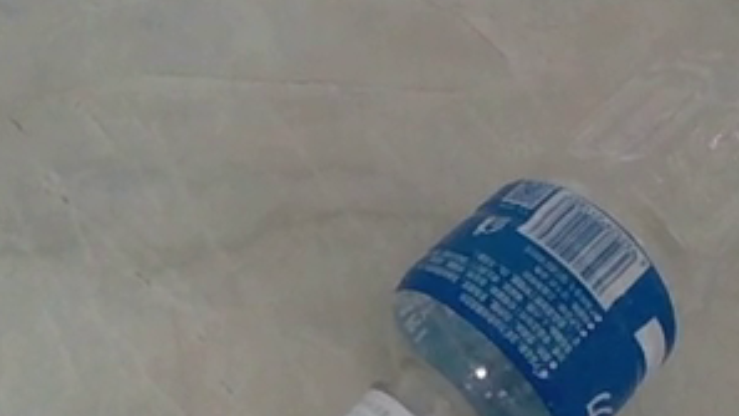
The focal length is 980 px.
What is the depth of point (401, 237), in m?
0.298
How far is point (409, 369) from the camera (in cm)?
24.5
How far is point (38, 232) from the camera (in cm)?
27.2
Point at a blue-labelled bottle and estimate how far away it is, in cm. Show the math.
Pixel: (541, 312)
Opposite edges: (473, 212), (640, 380)
Size in the image = √((640 − 473)² + (380 − 212)²) = 237 px
True size ≈ 5.9 cm
Depth = focal length × true size / size in the image = 980 × 5.9 / 237 = 24.4 cm
